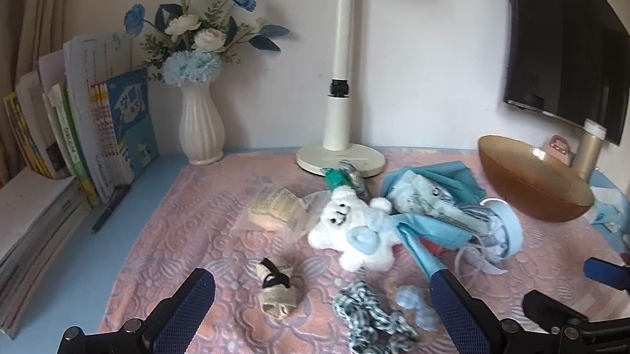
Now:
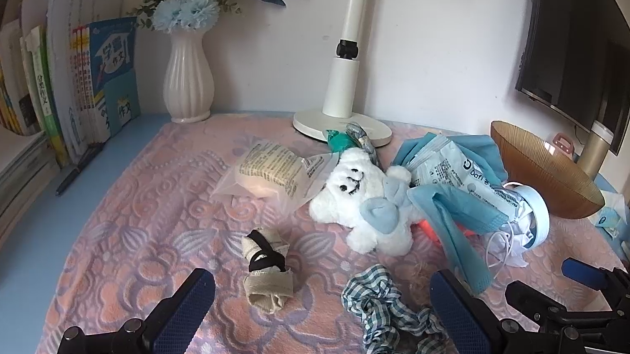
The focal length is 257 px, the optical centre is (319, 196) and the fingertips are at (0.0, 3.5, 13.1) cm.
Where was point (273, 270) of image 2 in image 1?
[280, 287]
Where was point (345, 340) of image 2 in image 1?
[335, 337]
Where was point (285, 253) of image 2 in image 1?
[289, 274]
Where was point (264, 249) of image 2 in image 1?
[273, 272]
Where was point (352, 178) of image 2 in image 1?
[340, 212]
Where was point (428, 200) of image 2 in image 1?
[395, 227]
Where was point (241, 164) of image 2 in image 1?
[252, 206]
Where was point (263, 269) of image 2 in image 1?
[272, 286]
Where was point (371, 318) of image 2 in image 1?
[353, 320]
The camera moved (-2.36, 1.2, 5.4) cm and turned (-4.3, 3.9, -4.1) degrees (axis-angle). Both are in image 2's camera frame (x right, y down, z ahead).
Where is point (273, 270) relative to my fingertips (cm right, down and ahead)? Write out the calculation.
In image 1: (280, 287)
Lens distortion: too large to triangulate
Depth ≈ 15.6 cm
Right of the camera ≈ -2.9 cm
Down from the camera ≈ 4.7 cm
From the fingertips = (right, down, depth) - fingertips = (-2.9, 4.7, 15.6) - (0.0, 3.5, 13.1) = (-2.9, 1.2, 2.5) cm
If I closed now, would that point be between the fingertips? no
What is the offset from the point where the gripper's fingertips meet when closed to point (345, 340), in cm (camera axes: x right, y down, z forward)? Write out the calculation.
In image 1: (335, 337)
Lens distortion: noticeable, but triangulation still works here
Without the rotation = (335, 337) rotated by (4.3, -3.9, 4.1) degrees = (308, 313)
Disparity in x = 308 - 345 = -37 px
Pixels from centre = 308 - 319 = -11 px
Depth = (focal length × move right - pixels from centre × move ahead) / disparity = (257 × (-2.36) - (-11) × 5.4) / (-37) = (-606.52 - (-59.4)) / (-37) = -547.12 / (-37) = 14.8 cm
Right of the camera ≈ 1.6 cm
Down from the camera ≈ 9.4 cm
From the fingertips = (right, down, depth) - fingertips = (1.6, 9.4, 14.8) - (0.0, 3.5, 13.1) = (1.6, 5.9, 1.7) cm
If I closed now, would that point be between the fingertips? no
